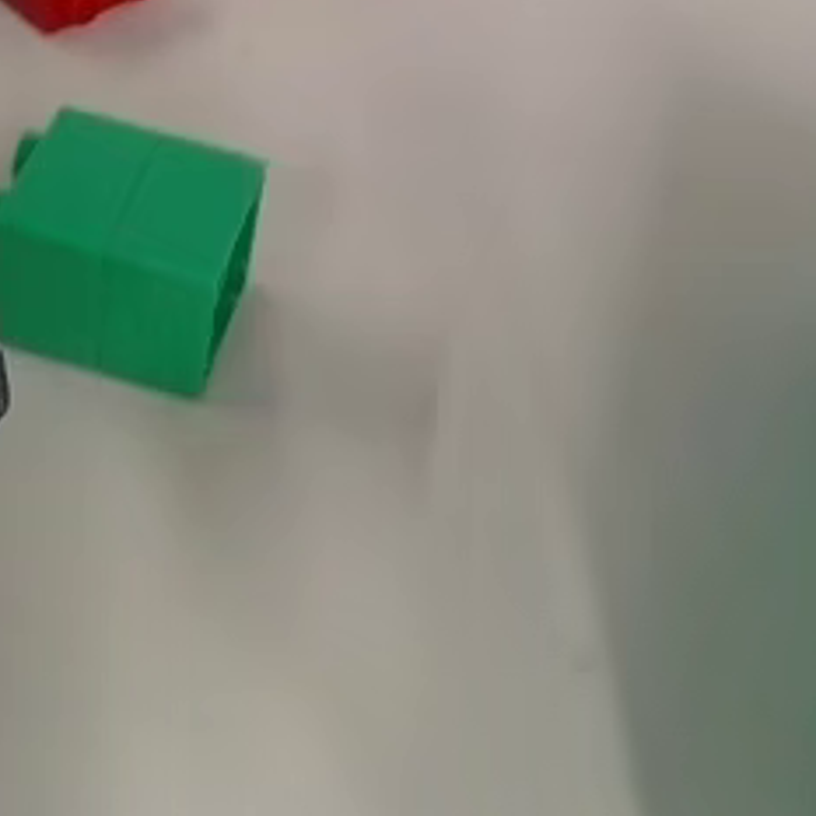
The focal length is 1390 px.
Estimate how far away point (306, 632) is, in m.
0.215
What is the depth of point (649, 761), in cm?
21.2
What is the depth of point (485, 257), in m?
0.281
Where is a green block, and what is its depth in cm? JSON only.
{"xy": [124, 225], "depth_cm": 22.7}
